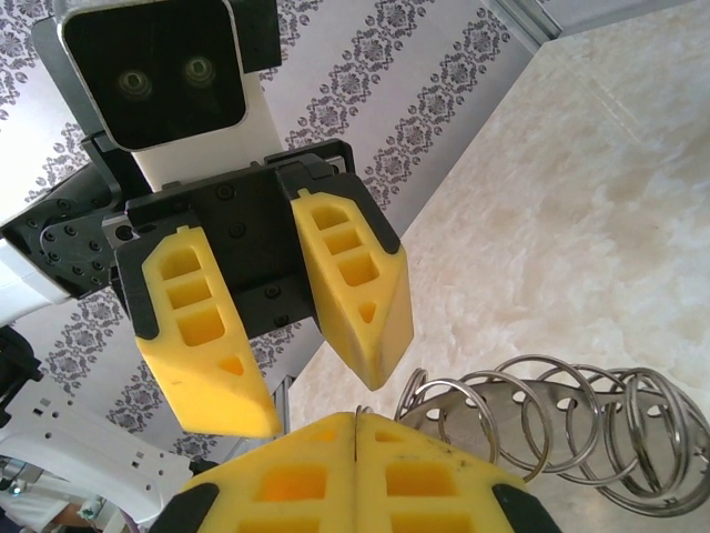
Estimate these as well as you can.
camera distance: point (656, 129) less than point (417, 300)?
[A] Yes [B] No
A
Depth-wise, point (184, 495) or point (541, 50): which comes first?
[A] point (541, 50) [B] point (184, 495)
B
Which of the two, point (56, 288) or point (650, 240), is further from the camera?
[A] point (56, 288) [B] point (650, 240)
B
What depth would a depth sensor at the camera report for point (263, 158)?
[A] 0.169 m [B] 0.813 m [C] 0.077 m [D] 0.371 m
A
